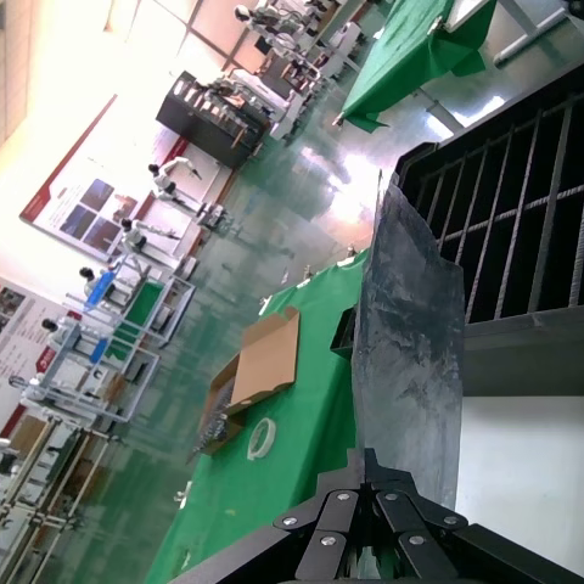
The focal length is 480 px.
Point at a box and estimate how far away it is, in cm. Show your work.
Location: (262, 371)
Endpoints: (206, 453), (298, 311)
Span in the image = sqrt((298 - 206)^2 + (453 - 311)^2) = 169 px
True span: about 43.8 cm
Depth = focal length * true span / span in the image = 480 * 43.8 / 169 = 124.4 cm
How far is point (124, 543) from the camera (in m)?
4.077
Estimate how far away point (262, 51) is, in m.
6.817
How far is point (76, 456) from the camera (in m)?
5.548
